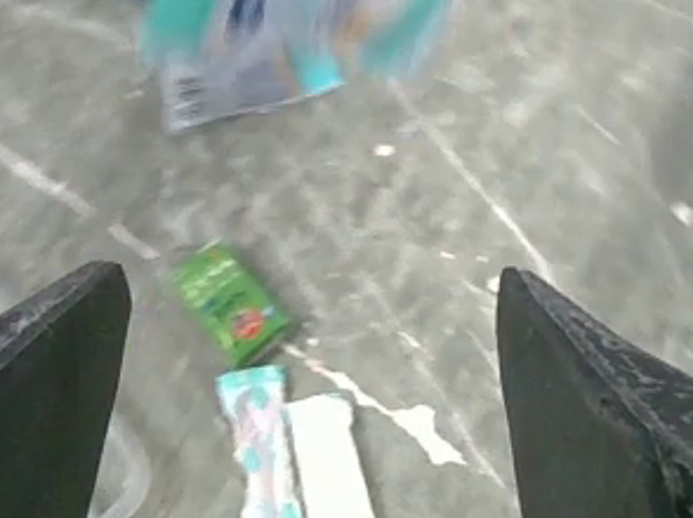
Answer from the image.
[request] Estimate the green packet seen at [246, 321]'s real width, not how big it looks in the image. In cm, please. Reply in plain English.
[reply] The width across the green packet seen at [246, 321] works out to 3.4 centimeters.
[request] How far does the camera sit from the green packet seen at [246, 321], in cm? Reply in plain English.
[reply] The green packet seen at [246, 321] sits 43.9 centimeters from the camera.
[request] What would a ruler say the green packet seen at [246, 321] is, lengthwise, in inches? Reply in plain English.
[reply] The longest visible dimension of the green packet seen at [246, 321] is 2.4 inches.
